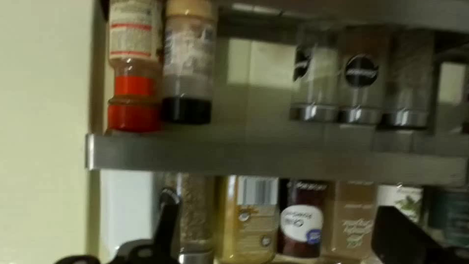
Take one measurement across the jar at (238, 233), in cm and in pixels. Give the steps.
Real size ≈ 5.0 cm
Endpoints: (216, 233), (276, 235)
Size in the image = √((276 - 216)² + (235 - 233)²) = 60 px
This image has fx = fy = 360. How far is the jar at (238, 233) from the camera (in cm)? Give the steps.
Distance from the camera = focal length · real size / size in the image = 360 · 5.0 / 60 = 30.0 cm
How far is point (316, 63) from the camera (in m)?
0.326
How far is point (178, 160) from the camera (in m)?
0.257
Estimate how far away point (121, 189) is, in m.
0.278
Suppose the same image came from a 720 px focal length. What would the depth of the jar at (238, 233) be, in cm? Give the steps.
Distance from the camera = focal length · real size / size in the image = 720 · 5.0 / 60 = 60.0 cm
